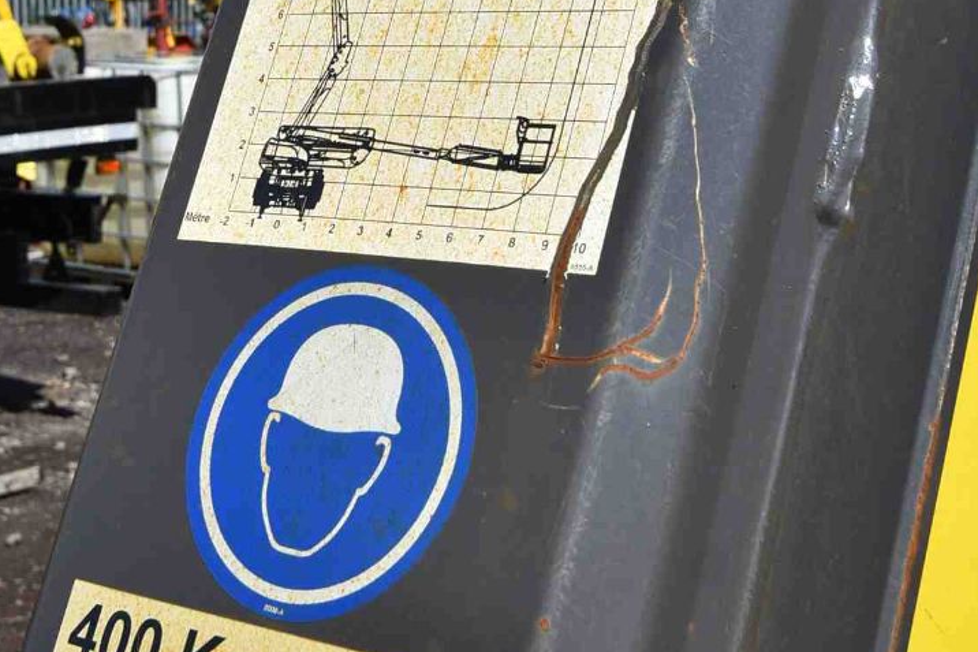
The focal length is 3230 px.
(1) Tell me how far into the scene the blue hard hat safety sticker @ [331, 444] sits, measured from the camera.
[A] 94 cm
[B] 58 cm
[C] 153 cm
[D] 247 cm
Solution: [A] 94 cm
(2) Is the spot at [343, 632] less than 40 cm from the camera?
[A] No
[B] Yes
Solution: [A] No
(3) Roughly how far is the spot at [971, 264] from the blue hard hat safety sticker @ [331, 444] in the actual scene?
[A] 42 cm
[B] 19 cm
Solution: [B] 19 cm
(4) Q: distance between the spot at [343, 632] and the spot at [268, 438]?
[A] 11 cm
[B] 4 cm
[C] 7 cm
Solution: [C] 7 cm
(5) What's the distance to the spot at [971, 264] from the camera position?
[A] 350 cm
[B] 95 cm
[C] 182 cm
[D] 672 cm
Solution: [B] 95 cm
(6) Depth to the spot at [837, 640], please.
[A] 91 cm
[B] 61 cm
[C] 27 cm
[D] 41 cm
Solution: [A] 91 cm
(7) How far away from the viewer does the spot at [268, 438] sit?
[A] 96 cm
[B] 29 cm
[C] 53 cm
Solution: [A] 96 cm
